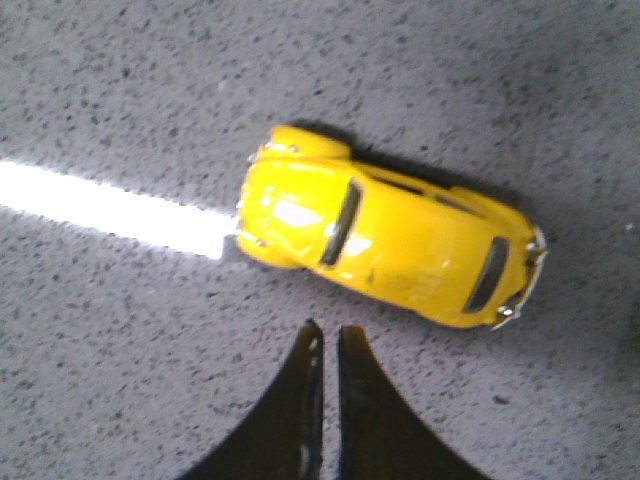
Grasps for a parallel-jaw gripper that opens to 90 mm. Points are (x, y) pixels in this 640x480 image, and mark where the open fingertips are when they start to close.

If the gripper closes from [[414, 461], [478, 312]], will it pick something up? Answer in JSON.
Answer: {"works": false, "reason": "finger_hits_object"}

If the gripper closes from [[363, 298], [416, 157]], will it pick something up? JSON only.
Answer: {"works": true}

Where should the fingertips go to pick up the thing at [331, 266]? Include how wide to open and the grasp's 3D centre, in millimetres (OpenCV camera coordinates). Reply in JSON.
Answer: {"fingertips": [[357, 307], [421, 146]], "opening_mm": 63, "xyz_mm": [24, 0, 178]}

